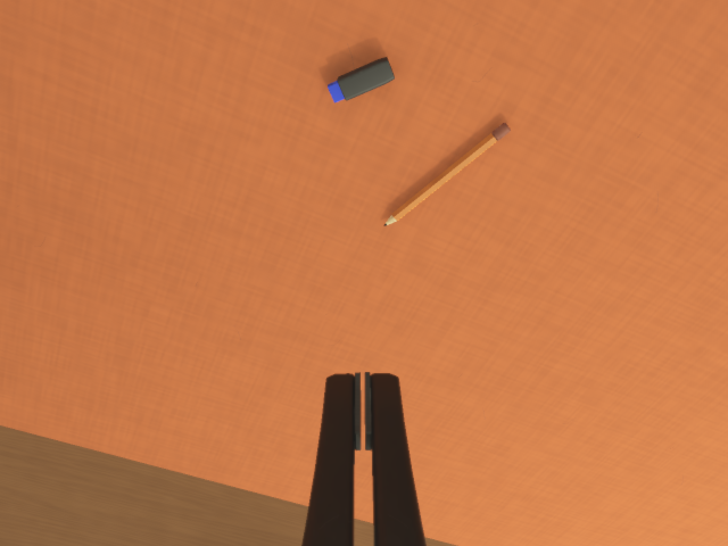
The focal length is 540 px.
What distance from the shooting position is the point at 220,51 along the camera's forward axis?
34.2 centimetres

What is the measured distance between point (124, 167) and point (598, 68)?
1.077ft

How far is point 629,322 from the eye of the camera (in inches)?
18.15

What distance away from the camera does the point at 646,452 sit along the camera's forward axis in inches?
21.77

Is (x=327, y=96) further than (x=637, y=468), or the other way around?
(x=637, y=468)

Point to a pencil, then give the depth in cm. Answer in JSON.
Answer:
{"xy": [449, 172], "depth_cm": 37.9}

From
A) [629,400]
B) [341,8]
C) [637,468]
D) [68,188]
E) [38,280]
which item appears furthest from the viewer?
[637,468]

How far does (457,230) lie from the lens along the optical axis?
41.2 cm

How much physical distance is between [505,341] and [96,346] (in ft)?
1.178

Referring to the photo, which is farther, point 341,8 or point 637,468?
point 637,468

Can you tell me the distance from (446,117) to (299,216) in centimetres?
12.8

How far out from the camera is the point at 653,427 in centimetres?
53.2

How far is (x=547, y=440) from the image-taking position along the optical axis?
54.3 centimetres

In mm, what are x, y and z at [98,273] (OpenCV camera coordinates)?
(-213, 0, 433)

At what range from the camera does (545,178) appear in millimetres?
389

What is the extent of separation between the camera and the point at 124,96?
357mm

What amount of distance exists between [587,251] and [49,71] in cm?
40.1

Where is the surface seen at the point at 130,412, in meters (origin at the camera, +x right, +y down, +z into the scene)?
(-0.225, 0.134, 0.520)

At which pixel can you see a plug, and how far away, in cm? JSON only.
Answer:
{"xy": [362, 80], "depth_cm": 34.0}
